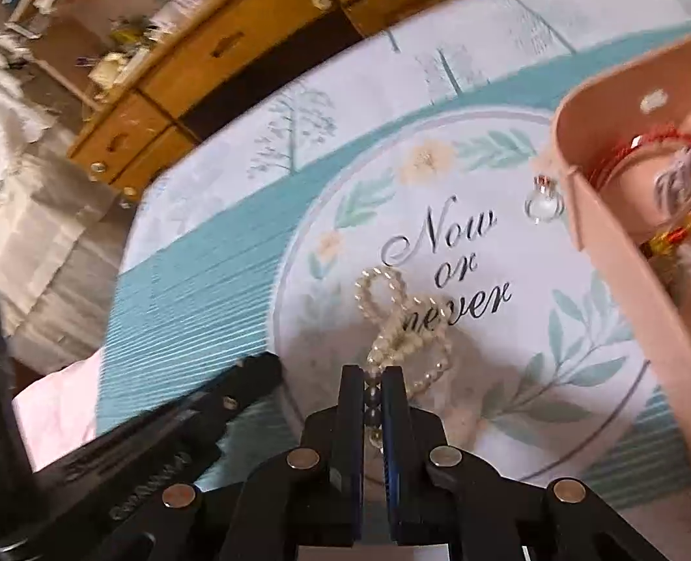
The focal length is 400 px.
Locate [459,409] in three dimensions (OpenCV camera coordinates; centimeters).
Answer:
(4.1, 4.7, 13.6)

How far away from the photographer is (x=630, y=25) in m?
0.161

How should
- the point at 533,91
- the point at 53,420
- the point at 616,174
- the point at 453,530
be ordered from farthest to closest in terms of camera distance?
the point at 53,420
the point at 533,91
the point at 616,174
the point at 453,530

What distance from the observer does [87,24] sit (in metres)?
1.003

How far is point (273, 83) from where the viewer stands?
0.836m

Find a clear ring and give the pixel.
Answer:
(544, 200)

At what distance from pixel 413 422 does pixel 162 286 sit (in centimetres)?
26.1

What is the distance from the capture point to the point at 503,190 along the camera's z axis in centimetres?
16.6

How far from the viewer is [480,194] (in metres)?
0.172

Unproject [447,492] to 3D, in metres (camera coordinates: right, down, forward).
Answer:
(0.021, 0.044, 0.073)

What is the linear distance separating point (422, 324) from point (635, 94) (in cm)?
12.9

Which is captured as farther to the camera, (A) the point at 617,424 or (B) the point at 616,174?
(B) the point at 616,174

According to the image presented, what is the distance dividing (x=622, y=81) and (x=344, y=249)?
15.1 centimetres

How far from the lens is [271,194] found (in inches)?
10.39

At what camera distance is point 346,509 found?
0.070 metres

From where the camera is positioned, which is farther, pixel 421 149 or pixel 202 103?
pixel 202 103

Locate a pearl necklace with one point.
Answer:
[398,321]

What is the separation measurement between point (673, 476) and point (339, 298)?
0.524 feet

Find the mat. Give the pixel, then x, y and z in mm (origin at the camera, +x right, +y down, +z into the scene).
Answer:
(514, 356), at (60, 27, 133)

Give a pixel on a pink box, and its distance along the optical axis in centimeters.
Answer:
(670,305), 7.2 centimeters

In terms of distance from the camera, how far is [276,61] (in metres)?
0.788
